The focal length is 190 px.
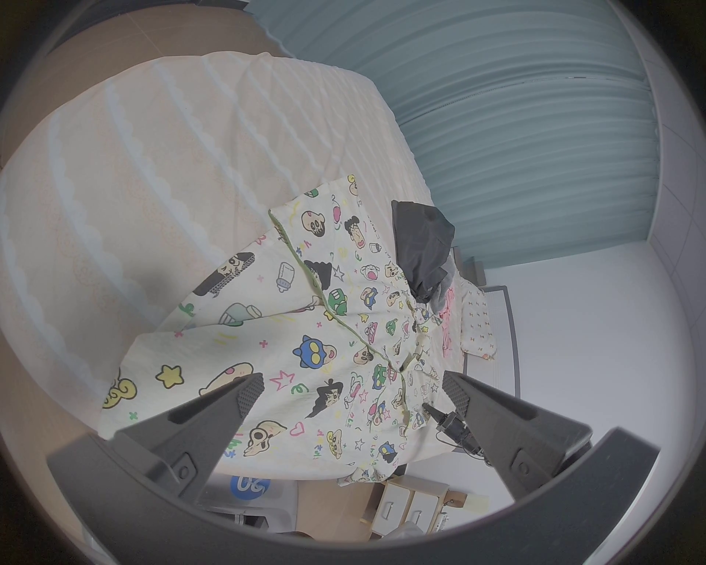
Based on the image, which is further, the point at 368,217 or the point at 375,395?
the point at 368,217

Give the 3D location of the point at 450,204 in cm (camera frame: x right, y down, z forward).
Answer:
(87.8, -69.8, 150.2)

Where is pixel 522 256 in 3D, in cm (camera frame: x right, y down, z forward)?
(184.8, -28.8, 162.9)

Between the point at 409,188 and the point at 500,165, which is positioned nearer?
the point at 409,188

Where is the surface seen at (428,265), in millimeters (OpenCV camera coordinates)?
(213, -49, 505)

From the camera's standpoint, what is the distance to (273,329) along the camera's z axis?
19.1 centimetres

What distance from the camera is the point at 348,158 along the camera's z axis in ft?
1.278

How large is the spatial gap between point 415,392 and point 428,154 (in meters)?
1.558

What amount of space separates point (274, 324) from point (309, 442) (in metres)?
0.165

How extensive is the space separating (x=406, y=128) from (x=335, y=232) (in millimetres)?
1393

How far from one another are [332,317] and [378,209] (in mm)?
322

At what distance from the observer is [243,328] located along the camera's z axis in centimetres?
16.9

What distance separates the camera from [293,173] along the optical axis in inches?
10.04

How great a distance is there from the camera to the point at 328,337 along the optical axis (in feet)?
0.824

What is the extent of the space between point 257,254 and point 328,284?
0.347 ft

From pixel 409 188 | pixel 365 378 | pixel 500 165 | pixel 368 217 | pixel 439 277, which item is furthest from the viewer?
pixel 500 165

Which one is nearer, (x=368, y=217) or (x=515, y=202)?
(x=368, y=217)

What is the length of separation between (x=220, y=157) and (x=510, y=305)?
2.124 metres

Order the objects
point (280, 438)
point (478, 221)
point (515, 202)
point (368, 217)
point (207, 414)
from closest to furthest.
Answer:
point (207, 414) < point (280, 438) < point (368, 217) < point (515, 202) < point (478, 221)

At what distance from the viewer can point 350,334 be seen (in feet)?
0.938

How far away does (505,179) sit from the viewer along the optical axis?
1.152 m

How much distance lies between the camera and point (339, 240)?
311 mm

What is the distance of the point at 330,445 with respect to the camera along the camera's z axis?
0.739 feet
